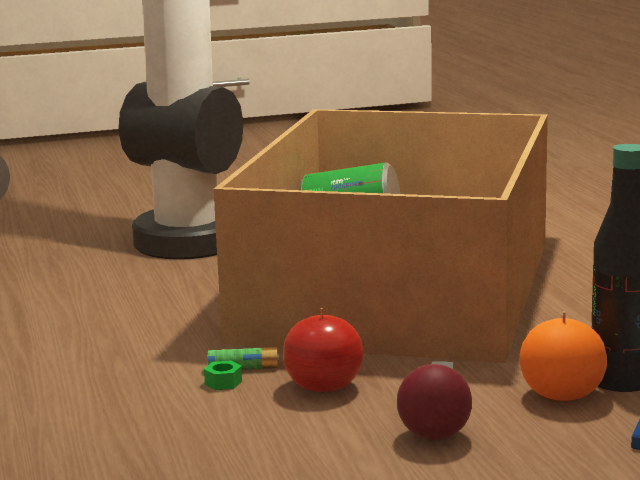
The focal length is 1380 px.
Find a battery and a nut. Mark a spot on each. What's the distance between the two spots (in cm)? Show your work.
Battery: pixel (247, 357), depth ≈ 138.2 cm
Nut: pixel (223, 375), depth ≈ 134.1 cm
Difference across the image ≈ 2.5 cm
Depth difference = 138.2 − 134.1 = 4.1 cm
Straight-line distance = √(difference across the image² + depth difference²) = √(2.5² + 4.1²) = 4.8 cm
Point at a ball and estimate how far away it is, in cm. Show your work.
Pixel: (434, 401)
Opposite edges: (434, 364), (434, 439)
Size in the image = 439 − 364 = 75 px
Real size ≈ 6.5 cm
Distance = focal length × real size / size in the image = 1380 × 6.5 / 75 = 119.6 cm
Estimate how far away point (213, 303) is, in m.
1.586
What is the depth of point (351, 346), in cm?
130.6
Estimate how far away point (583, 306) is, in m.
1.539
